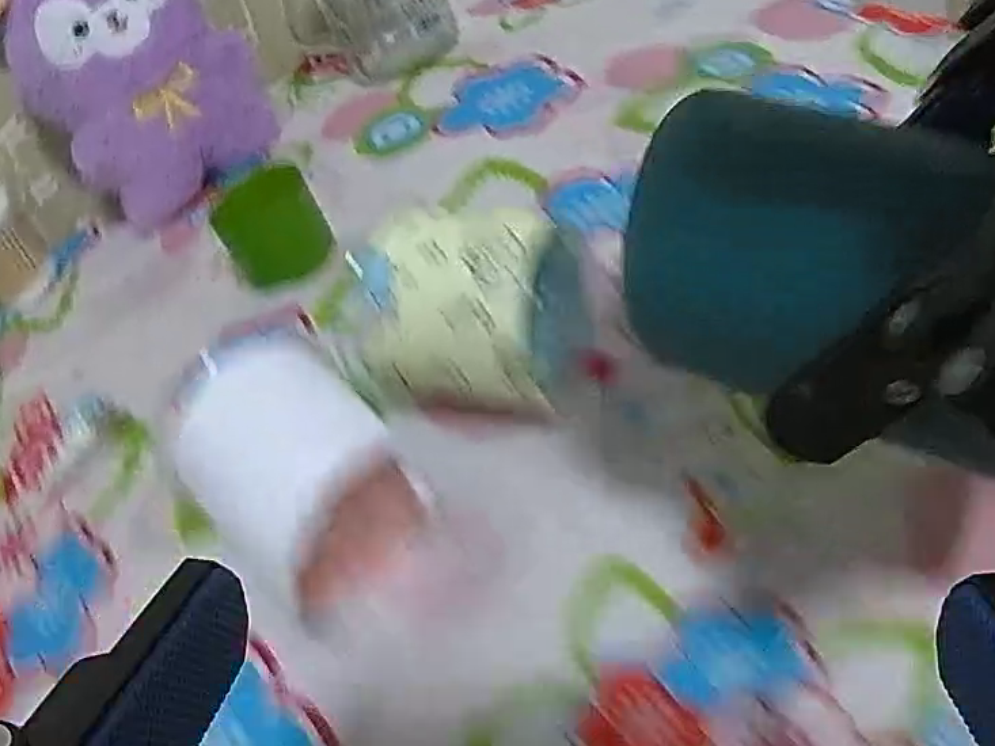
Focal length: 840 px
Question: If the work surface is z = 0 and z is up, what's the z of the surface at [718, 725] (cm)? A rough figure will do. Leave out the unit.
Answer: 0

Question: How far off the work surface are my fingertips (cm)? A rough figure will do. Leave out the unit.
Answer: 11

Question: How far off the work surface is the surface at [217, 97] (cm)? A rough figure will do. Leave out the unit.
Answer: 5

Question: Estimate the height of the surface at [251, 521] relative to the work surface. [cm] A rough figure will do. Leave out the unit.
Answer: 5

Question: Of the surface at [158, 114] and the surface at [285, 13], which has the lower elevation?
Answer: surface at [285, 13]

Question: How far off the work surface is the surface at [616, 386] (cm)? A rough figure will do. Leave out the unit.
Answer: 0

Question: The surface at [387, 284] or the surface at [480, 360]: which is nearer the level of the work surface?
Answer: surface at [480, 360]

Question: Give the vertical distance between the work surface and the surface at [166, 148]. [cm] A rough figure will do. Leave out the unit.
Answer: 5

